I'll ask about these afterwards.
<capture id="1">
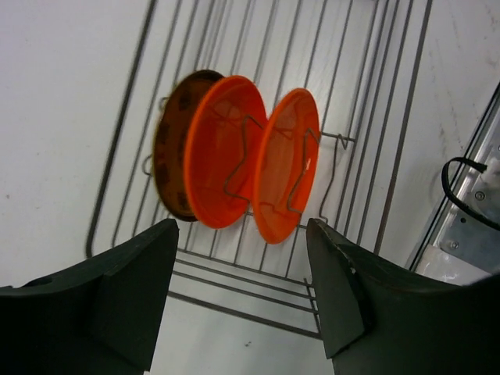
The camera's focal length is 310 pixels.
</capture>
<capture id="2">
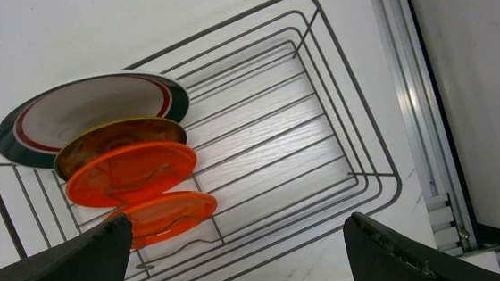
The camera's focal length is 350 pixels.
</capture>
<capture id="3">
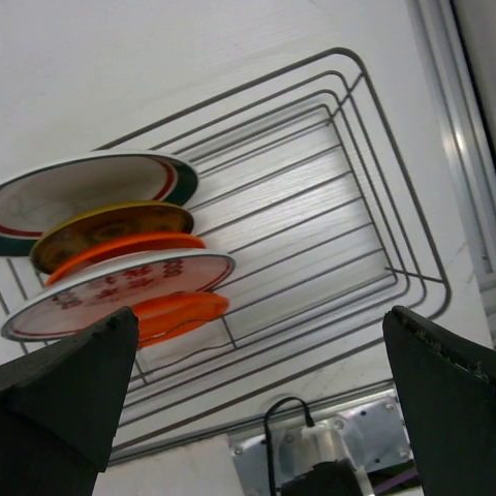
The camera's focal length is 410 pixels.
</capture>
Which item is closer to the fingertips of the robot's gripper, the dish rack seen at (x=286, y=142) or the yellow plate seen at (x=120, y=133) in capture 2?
the yellow plate
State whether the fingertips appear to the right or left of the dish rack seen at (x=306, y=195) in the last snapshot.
left
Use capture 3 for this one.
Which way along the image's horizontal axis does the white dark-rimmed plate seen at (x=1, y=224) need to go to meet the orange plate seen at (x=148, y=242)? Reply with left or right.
right
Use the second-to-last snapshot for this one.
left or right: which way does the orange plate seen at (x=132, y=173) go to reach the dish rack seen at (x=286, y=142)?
right
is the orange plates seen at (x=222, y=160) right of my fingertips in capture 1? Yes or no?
no
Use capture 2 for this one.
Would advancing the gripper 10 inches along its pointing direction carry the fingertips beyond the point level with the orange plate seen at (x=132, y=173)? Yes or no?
yes
